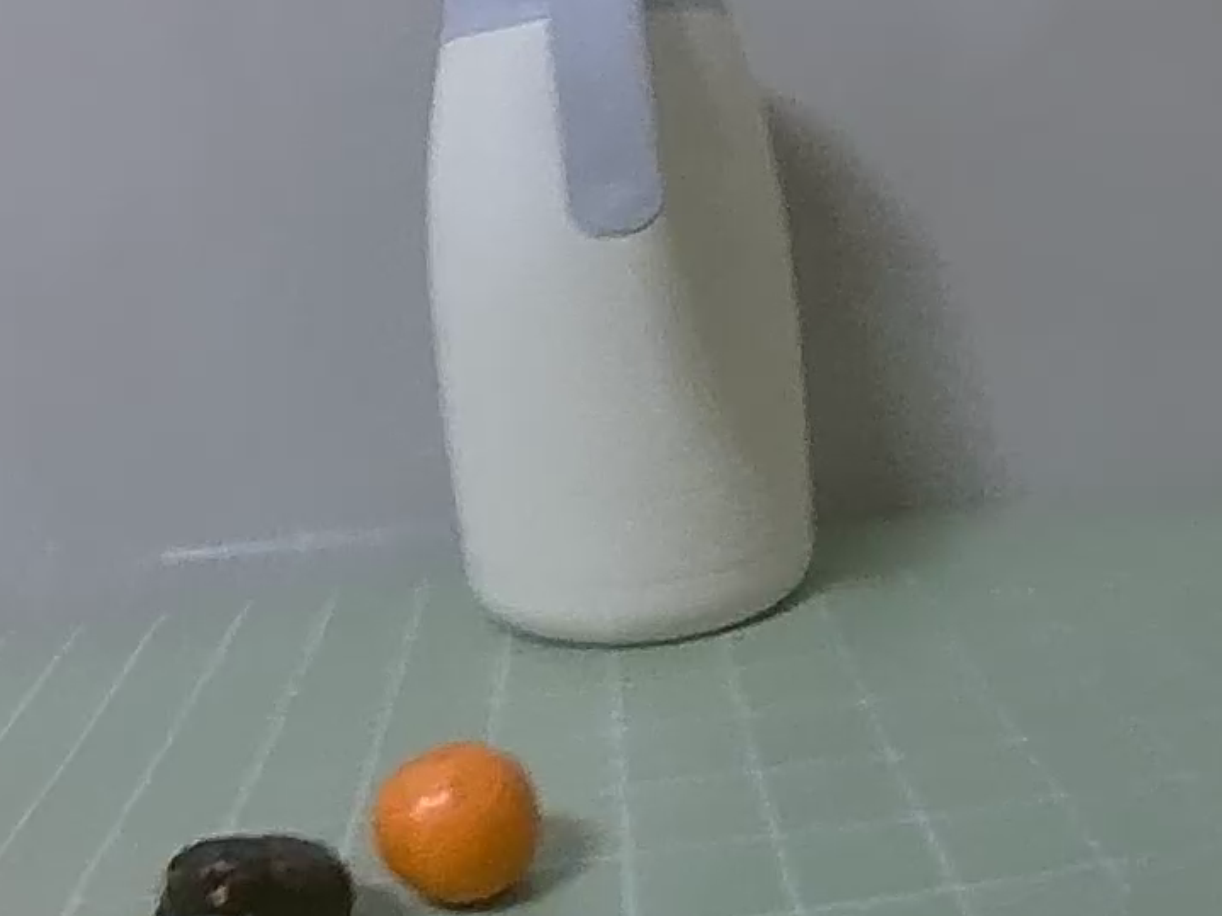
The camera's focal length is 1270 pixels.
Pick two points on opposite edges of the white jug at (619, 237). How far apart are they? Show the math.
Physical span ~ 11.8 cm
Edges: (430, 256), (786, 221)
Apparent span = sqrt((786 - 430)**2 + (256 - 221)**2) = 358 px
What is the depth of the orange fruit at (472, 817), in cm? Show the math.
Physical span ~ 3.7 cm
Edges: (386, 861), (532, 788)
Apparent span = sqrt((532 - 386)**2 + (861 - 788)**2) = 163 px
Depth = focal length * physical span / apparent span = 1270 * 3.7 / 163 = 28.8 cm
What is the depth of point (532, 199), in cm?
37.1
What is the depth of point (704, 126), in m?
0.372
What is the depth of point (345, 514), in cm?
53.3
